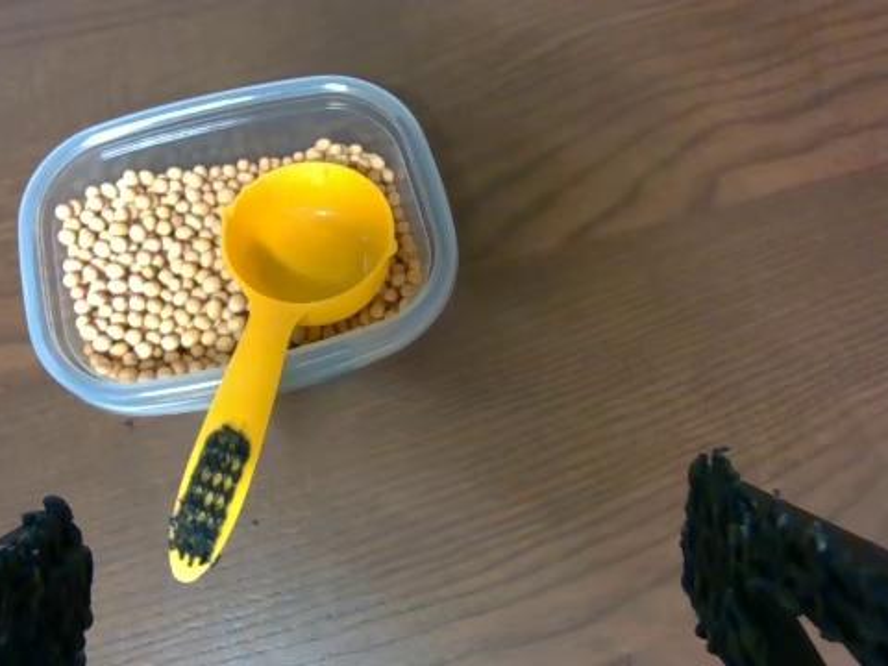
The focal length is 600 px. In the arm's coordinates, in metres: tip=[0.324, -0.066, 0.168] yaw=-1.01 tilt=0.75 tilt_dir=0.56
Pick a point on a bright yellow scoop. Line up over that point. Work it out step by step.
Bright yellow scoop: pixel (306, 234)
Spot straight below the gripper: (363, 537)
Error right in the image ≈ -0.025 m
Error up in the image ≈ 0.118 m
Image right, in the arm's axes = (cos(yaw), sin(yaw)) = (cos(-1.01), sin(-1.01)) = (0.532, -0.847)
Image up, in the arm's axes = (-sin(yaw), cos(yaw)) = (0.847, 0.532)
Move = error right · image right + error up · image up = -0.025 · (0.532, -0.847) + 0.118 · (0.847, 0.532) = (0.087, 0.084) m
New position = tip + move = (0.324, -0.066) + (0.087, 0.084) = (0.411, 0.018) m
Length of the move = √(0.087² + 0.084²) = 0.121 m
Lined up already (within 0.02 m)? 0.121 ≥ 0.02, so no
